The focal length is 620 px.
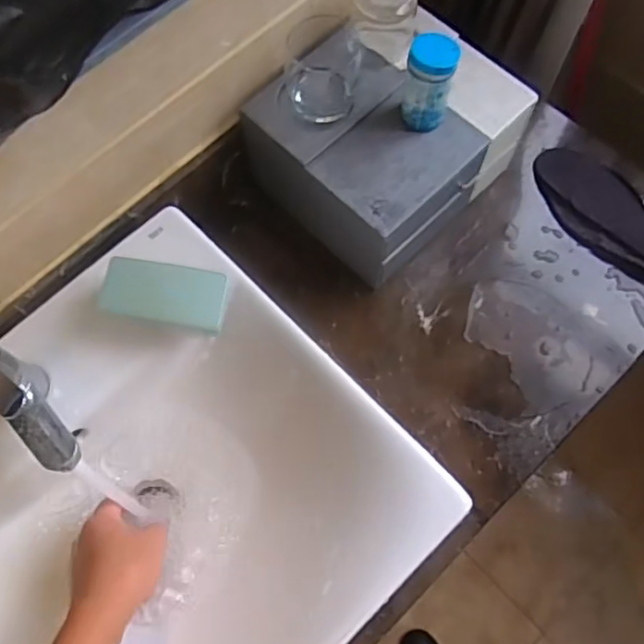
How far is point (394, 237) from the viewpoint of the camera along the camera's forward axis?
2.168ft

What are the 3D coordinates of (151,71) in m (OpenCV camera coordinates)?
(-0.163, -0.238, 0.596)

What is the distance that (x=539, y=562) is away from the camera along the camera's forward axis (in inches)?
47.90

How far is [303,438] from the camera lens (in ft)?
1.958

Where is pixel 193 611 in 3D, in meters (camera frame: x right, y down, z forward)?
(-0.122, 0.276, 0.572)

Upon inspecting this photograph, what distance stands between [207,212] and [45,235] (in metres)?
0.214

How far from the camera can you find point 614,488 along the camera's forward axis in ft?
4.176

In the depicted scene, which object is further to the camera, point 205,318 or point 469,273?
point 469,273

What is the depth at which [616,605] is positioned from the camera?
1.188 metres

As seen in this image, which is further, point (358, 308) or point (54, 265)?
point (358, 308)

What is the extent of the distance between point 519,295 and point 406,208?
0.201 meters

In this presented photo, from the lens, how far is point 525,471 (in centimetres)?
66.8

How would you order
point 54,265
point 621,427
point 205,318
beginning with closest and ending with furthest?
point 205,318, point 54,265, point 621,427

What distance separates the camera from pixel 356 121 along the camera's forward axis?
69.4 centimetres

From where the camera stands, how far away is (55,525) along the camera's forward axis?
596 millimetres

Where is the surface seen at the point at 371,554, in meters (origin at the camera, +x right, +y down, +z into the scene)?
(0.044, 0.207, 0.540)

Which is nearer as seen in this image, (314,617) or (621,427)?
(314,617)

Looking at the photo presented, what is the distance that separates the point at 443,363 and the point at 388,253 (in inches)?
5.80

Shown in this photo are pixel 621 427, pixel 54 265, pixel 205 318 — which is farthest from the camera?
pixel 621 427

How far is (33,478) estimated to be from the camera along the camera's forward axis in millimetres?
591

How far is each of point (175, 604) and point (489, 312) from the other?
47.3 centimetres

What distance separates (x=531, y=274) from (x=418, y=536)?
0.376 m

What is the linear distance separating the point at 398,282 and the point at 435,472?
11.19 inches
